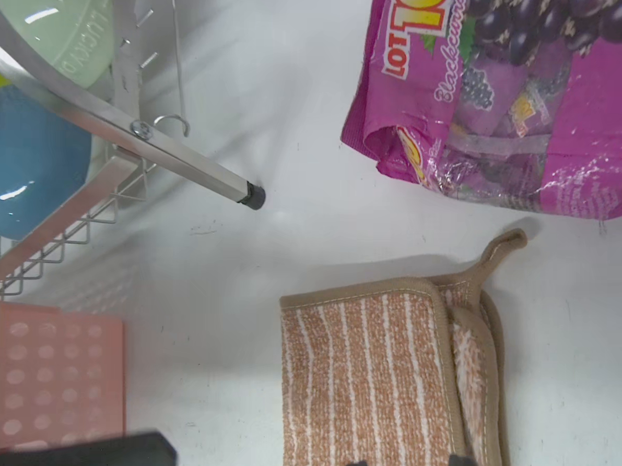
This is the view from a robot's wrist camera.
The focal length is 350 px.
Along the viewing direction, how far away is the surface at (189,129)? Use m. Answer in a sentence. I'd estimate 0.322m.
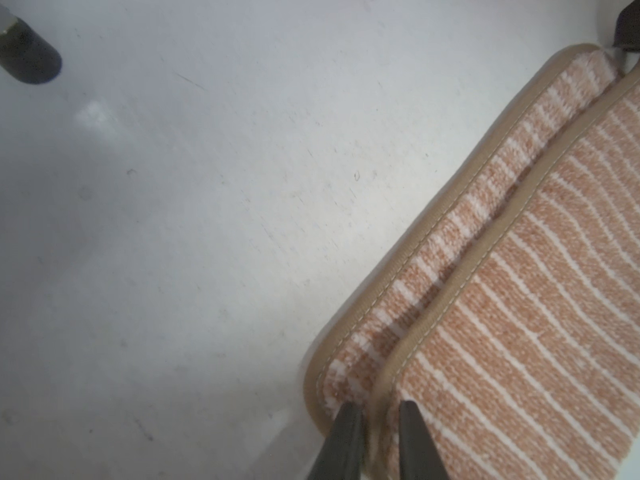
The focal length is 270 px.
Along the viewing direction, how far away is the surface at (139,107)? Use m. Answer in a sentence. I'd estimate 0.114m.
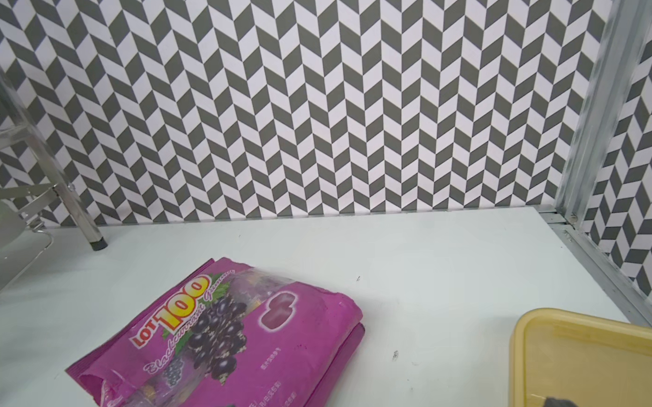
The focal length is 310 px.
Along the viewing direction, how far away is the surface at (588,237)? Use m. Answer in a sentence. I'd estimate 0.409m.
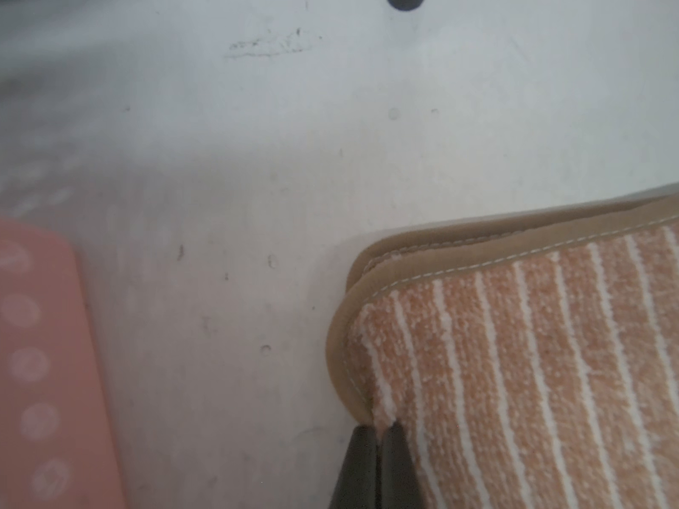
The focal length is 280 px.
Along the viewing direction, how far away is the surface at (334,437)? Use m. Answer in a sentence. I'd estimate 0.100m.
